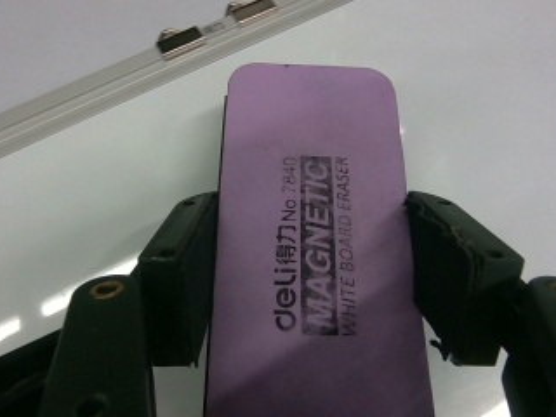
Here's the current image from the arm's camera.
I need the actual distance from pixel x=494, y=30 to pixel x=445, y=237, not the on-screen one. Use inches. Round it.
5 in
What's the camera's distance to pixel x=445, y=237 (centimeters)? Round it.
7 cm
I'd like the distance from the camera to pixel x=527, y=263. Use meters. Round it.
0.12 m
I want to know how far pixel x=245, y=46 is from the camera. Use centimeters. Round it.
15 cm
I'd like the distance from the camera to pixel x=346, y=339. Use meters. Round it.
0.08 m
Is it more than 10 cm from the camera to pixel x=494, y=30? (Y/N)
Y
